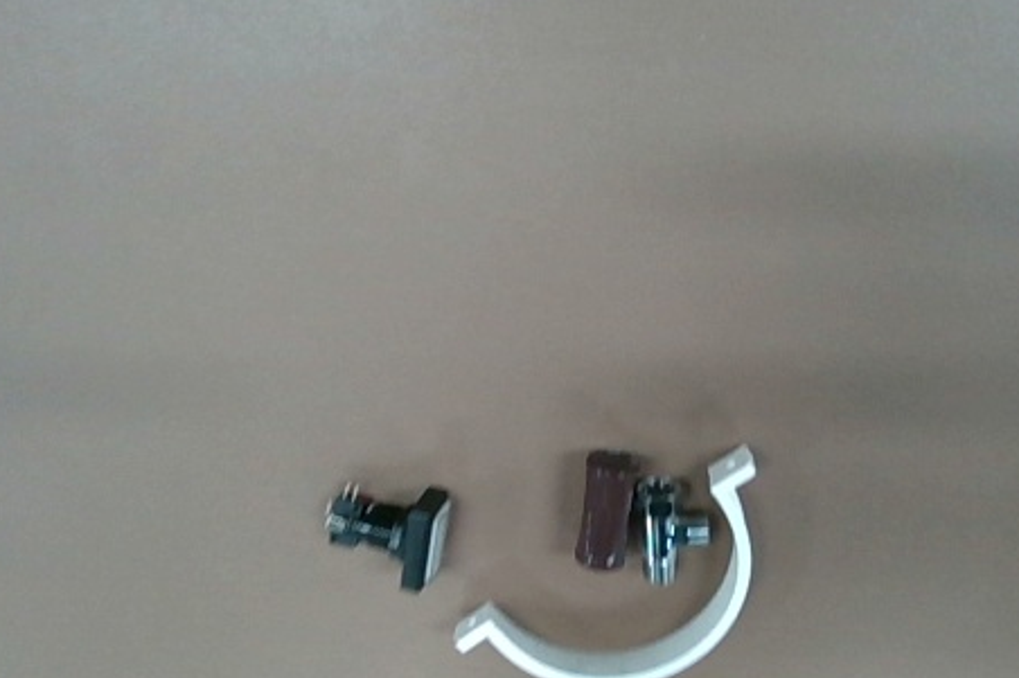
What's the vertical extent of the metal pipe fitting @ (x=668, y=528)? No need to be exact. 2 centimetres
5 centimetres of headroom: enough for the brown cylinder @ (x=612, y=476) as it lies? yes
